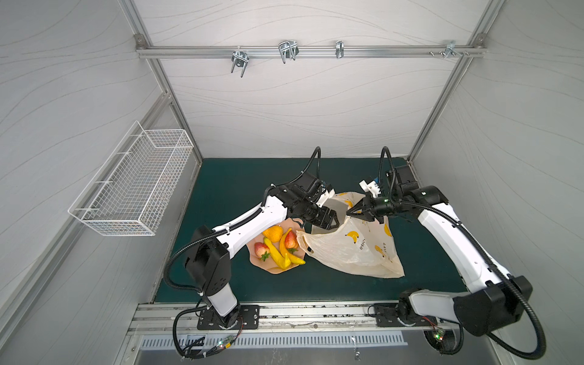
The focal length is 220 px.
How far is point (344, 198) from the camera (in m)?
0.787
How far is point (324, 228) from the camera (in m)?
0.698
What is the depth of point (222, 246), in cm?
44.4
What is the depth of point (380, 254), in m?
0.797
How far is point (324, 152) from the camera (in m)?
1.253
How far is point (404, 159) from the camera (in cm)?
126.4
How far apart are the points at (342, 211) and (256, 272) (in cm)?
38.6
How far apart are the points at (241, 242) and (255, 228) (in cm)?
4.2
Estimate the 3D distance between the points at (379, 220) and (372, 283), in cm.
30.4
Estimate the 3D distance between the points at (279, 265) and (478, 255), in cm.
59.6
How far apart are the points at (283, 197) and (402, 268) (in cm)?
56.5
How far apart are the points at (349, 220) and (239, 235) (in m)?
0.389
